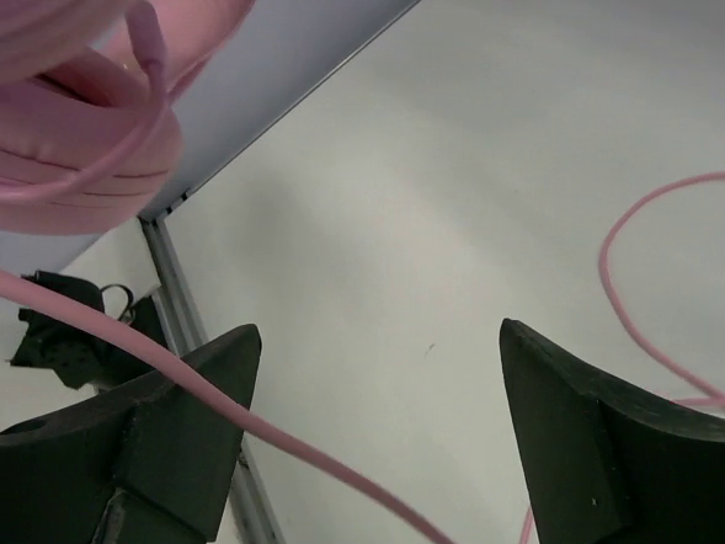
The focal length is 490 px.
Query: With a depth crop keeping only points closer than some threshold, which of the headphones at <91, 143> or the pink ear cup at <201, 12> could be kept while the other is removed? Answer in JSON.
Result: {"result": "the headphones"}
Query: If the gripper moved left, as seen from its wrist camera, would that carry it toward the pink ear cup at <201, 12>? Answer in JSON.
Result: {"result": "yes"}
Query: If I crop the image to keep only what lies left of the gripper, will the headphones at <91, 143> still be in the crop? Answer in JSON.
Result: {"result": "yes"}
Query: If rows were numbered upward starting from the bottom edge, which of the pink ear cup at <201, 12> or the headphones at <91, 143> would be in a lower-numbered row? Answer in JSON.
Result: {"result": "the headphones"}
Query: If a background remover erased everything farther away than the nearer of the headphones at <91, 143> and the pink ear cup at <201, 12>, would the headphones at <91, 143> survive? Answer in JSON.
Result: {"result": "yes"}
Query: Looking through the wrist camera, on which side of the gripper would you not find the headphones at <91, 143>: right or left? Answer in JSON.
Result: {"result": "right"}
